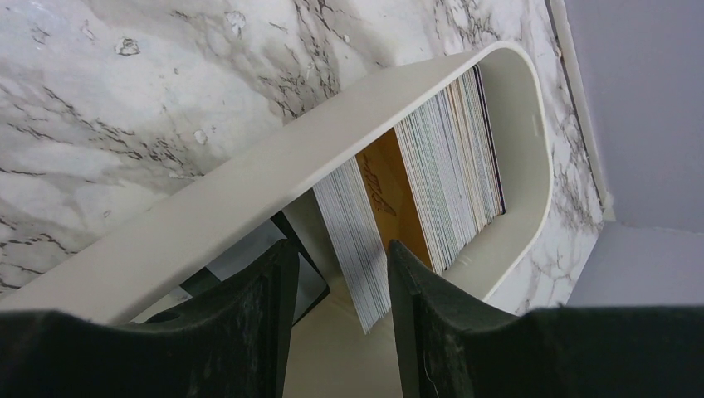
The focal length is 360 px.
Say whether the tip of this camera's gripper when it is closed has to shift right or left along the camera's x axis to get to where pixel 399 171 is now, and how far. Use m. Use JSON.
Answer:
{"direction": "right", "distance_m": 0.025}

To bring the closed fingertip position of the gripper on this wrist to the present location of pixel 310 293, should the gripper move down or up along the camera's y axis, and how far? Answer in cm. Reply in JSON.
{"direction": "down", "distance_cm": 3.1}

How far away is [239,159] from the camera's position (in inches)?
6.11

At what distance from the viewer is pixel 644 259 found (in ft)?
1.47

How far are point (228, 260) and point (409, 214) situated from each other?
0.09 m

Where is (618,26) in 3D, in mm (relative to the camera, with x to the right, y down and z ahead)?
(239, -158, 321)

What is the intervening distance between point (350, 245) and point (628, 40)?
0.35 metres

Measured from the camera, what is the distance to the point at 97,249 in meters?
0.13

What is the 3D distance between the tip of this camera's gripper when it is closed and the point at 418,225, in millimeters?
41

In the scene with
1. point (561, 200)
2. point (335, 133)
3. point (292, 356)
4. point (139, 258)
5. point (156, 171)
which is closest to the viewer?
point (139, 258)

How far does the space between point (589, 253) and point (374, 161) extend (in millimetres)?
413

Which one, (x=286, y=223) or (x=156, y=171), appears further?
(x=286, y=223)

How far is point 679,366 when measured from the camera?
0.099 feet

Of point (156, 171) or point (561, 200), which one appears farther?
point (561, 200)

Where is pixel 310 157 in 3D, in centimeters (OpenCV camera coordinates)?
(-1.4, -1.4, 11.3)

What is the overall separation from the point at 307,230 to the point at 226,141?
61 millimetres

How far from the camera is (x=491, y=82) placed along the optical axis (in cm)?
17.5

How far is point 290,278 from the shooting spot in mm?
129

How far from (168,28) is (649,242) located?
57.0 cm

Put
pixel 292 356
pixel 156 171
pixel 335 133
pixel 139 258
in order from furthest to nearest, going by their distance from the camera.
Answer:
pixel 292 356, pixel 156 171, pixel 335 133, pixel 139 258

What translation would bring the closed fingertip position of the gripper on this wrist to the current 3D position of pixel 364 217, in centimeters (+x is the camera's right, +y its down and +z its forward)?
(1.0, -1.2, 0.5)

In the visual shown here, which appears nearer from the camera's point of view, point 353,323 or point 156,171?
point 156,171

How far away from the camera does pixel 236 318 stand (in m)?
0.07

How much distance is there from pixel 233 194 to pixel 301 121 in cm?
6.3

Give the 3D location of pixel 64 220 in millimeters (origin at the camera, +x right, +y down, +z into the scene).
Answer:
(-106, 7, 131)

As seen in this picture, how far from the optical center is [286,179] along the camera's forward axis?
107 millimetres

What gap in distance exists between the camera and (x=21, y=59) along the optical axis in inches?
4.65
